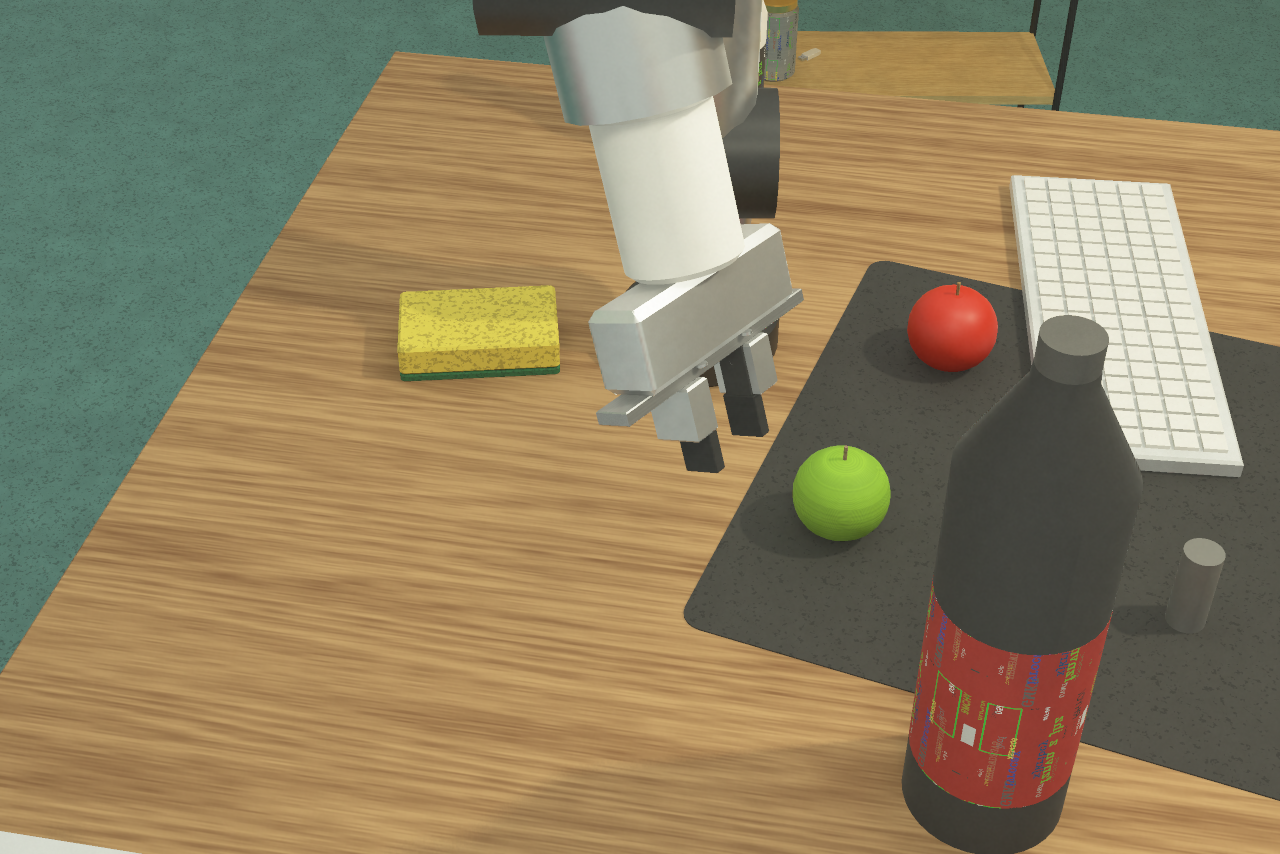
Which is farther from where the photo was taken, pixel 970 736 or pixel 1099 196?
pixel 1099 196

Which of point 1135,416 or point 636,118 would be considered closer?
point 636,118

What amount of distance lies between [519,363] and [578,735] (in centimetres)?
33.7

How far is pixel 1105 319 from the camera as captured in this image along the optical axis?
4.122 feet

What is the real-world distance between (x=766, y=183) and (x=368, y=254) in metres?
0.375

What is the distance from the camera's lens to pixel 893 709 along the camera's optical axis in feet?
3.244

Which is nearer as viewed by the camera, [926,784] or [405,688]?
[926,784]

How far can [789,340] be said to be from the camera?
126.6 centimetres

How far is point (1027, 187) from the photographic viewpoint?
1.399 meters

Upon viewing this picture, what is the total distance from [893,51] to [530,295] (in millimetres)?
1915

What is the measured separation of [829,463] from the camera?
1.070m

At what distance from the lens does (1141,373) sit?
3.958ft

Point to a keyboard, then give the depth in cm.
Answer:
(1142, 308), 127.3 cm

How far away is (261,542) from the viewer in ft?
3.595

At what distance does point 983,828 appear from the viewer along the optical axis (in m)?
0.897

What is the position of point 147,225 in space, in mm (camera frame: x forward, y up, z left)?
(2954, 348, 851)

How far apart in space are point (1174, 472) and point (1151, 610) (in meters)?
0.134

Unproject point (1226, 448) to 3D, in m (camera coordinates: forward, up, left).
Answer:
(1.143, -0.014, -0.392)
